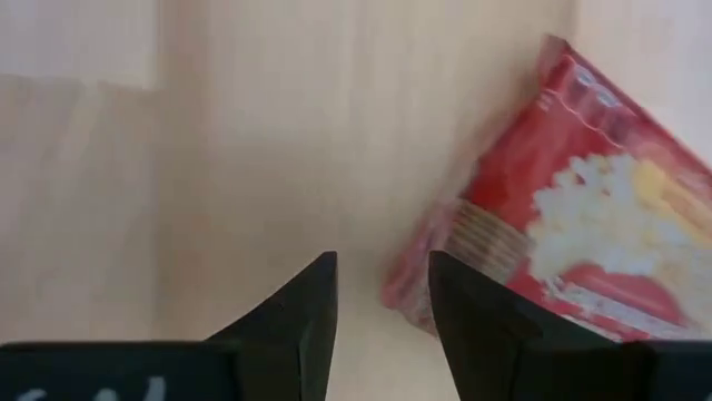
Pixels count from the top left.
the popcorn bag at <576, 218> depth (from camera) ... 4.8 in.
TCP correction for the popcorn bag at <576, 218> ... Right by 2.6 in, up by 0.3 in.
